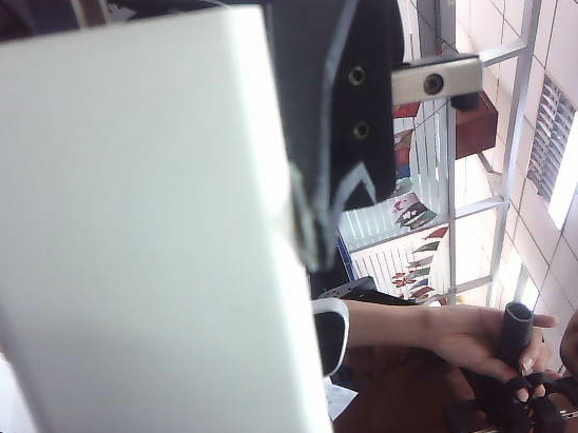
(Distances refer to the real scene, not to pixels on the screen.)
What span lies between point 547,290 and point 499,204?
2.466 ft

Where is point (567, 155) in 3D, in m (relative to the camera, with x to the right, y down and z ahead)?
(1.447, -0.318, 2.466)

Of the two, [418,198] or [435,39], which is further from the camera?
[418,198]

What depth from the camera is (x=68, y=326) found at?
7.8 centimetres

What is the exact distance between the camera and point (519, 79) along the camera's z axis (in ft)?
7.41

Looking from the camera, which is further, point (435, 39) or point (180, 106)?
point (435, 39)

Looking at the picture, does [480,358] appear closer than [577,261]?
Yes

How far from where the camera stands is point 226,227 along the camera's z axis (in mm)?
76

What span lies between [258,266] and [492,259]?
3721mm

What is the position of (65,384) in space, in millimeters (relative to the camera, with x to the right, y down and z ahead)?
(-37, 28, 80)

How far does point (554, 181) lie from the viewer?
268.5 cm

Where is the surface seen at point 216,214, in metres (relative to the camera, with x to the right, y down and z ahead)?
(-0.011, 0.000, 0.075)

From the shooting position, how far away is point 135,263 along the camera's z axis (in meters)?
0.08

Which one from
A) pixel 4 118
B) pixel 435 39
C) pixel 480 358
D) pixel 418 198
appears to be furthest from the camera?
pixel 418 198

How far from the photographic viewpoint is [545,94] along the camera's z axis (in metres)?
2.49

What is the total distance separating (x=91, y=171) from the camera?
0.07m

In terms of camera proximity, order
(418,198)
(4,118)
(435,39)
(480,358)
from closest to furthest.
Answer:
(4,118), (480,358), (435,39), (418,198)

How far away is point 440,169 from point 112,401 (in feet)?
8.59

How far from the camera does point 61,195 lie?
0.237 feet

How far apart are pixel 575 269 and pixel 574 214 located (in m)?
0.38

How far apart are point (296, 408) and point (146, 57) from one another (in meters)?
0.06

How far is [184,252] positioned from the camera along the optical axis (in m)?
0.08

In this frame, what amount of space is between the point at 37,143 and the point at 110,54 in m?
0.02
